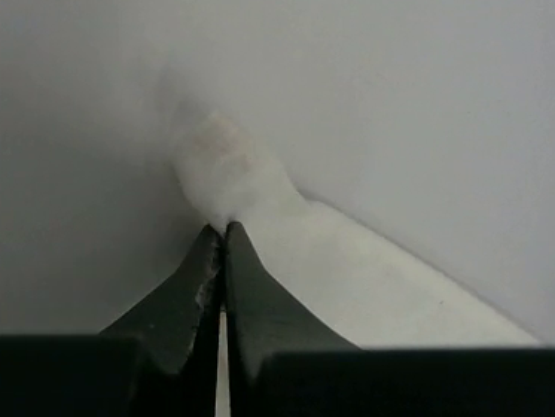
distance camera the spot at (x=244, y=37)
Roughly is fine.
~15 centimeters

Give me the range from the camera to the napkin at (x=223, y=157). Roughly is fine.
~15 centimeters

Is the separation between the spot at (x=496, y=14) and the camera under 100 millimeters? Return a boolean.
False

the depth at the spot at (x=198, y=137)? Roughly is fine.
~14 centimeters

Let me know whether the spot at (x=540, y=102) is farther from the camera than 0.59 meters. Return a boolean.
False

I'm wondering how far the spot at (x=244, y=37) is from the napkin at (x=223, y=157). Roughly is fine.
~3 centimeters

